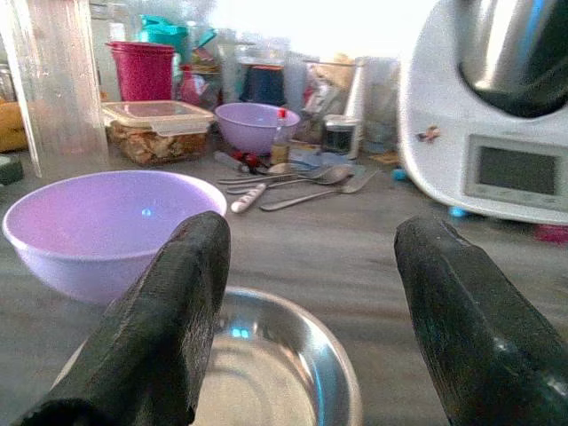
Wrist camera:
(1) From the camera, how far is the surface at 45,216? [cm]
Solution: 25.4 cm
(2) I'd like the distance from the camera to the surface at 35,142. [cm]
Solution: 39.2 cm
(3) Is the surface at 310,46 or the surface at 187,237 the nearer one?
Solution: the surface at 187,237
